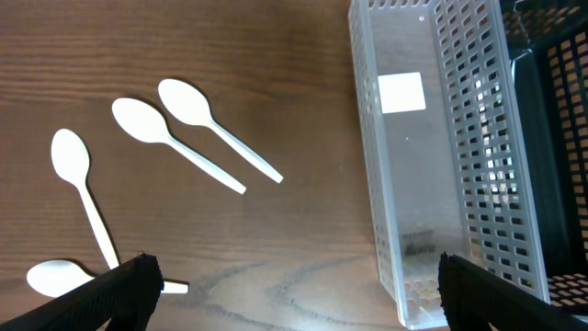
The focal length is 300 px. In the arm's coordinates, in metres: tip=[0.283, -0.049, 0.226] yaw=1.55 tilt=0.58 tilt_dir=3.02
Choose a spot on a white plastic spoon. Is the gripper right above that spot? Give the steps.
White plastic spoon: at (56, 276)
Spot straight below the gripper: (281, 221)
Offset right in the picture ≈ -0.237 m
Offset up in the picture ≈ -0.059 m
Picture right, in the arm's axes = (cos(yaw), sin(yaw)) = (cos(1.55), sin(1.55)) = (0.021, 1.000)
Picture up, in the arm's axes = (-sin(yaw), cos(yaw)) = (-1.000, 0.021)
Move = offset right × picture right + offset up × picture up = -0.237 × (0.021, 1.000) + (-0.059) × (-1.000, 0.021) = (0.054, -0.238) m
New position = tip + move = (0.283, -0.049) + (0.054, -0.238) = (0.337, -0.287) m
Distance to move = √(0.054² + (-0.238)²) = 0.244 m
Lined up (within 0.02 m)? 0.244 ≥ 0.02, so no
